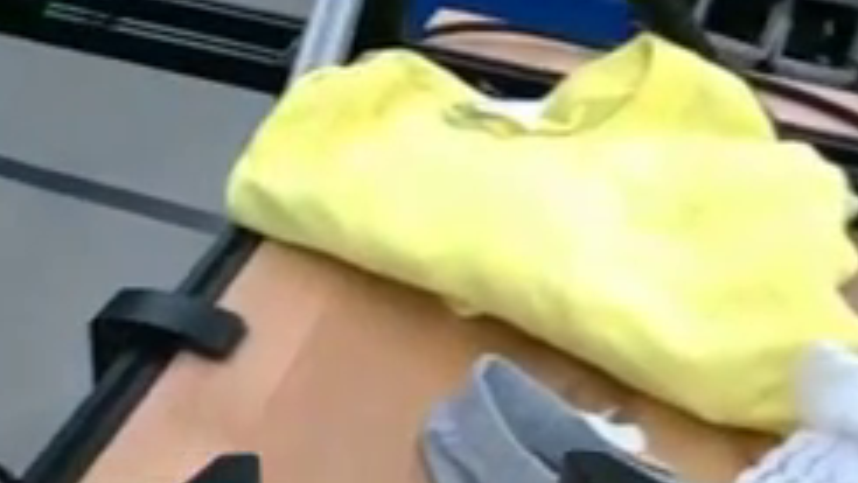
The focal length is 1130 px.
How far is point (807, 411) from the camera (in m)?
0.41
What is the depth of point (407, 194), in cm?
50.5
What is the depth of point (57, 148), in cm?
231.1
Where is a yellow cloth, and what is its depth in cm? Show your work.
Position in the image: (614, 222)
Opposite edges: (308, 73), (838, 294)
Size in pixels = sqrt((838 - 308)^2 + (294 - 73)^2) = 574 px
True size ≈ 26.4 cm
Distance = focal length * true size / size in pixels = 1130 * 26.4 / 574 = 52.0 cm
